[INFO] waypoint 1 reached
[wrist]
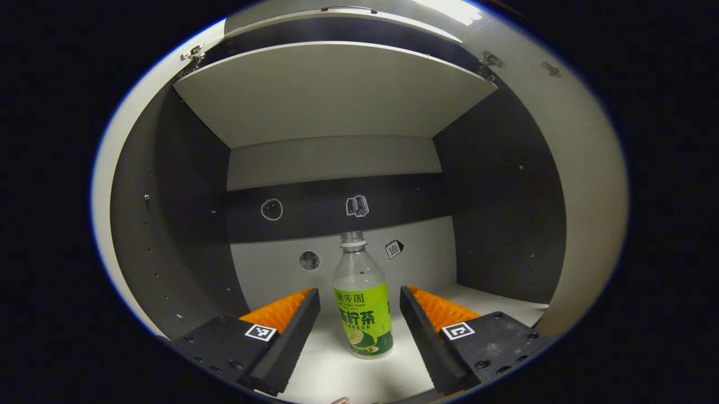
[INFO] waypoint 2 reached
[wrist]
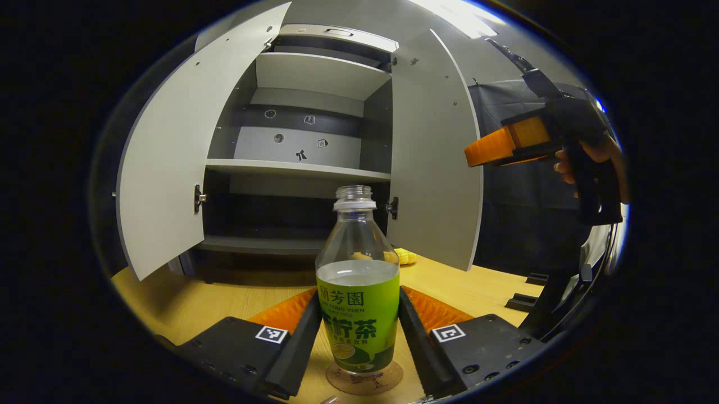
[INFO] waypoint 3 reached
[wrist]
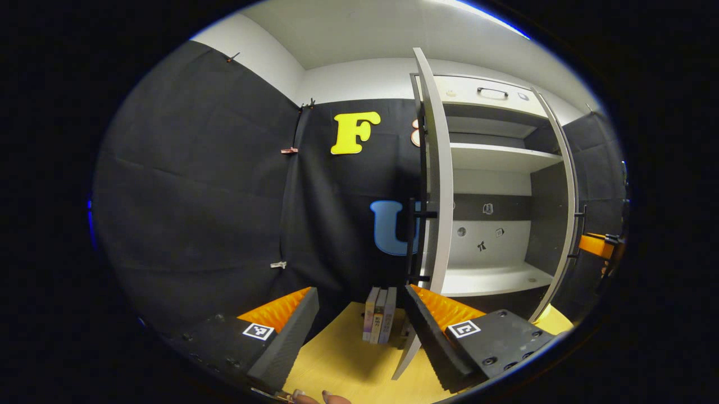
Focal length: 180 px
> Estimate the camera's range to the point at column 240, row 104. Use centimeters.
Around 53.0 centimeters
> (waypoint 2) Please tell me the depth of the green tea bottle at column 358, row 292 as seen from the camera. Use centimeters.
Around 9.1 centimeters
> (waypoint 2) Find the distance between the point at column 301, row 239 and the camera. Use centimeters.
Around 47.6 centimeters
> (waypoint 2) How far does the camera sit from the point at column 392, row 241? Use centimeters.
Around 45.6 centimeters
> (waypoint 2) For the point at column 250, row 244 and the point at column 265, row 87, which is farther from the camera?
The point at column 265, row 87
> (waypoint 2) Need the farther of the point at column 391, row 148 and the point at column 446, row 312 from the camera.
The point at column 391, row 148
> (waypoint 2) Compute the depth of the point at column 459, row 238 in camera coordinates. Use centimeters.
Around 27.7 centimeters
